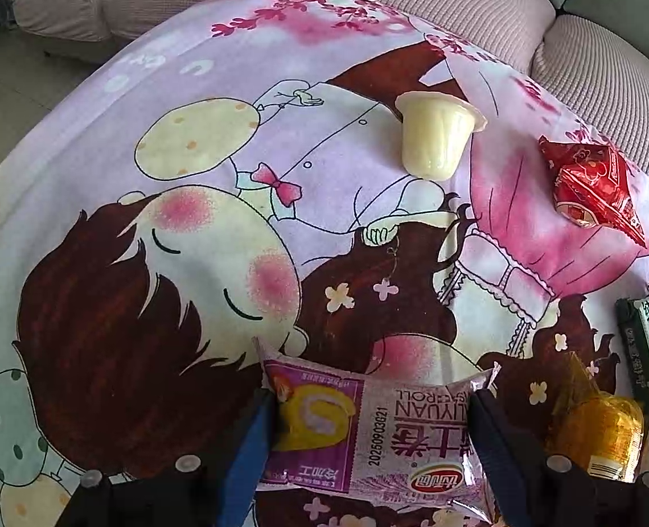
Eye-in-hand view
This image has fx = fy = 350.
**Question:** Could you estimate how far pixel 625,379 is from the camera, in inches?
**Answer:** 5.6

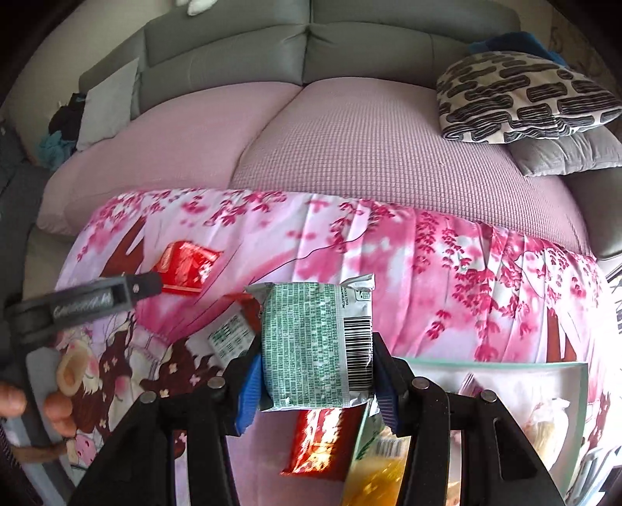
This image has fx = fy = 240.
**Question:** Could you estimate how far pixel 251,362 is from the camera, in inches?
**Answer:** 3.5

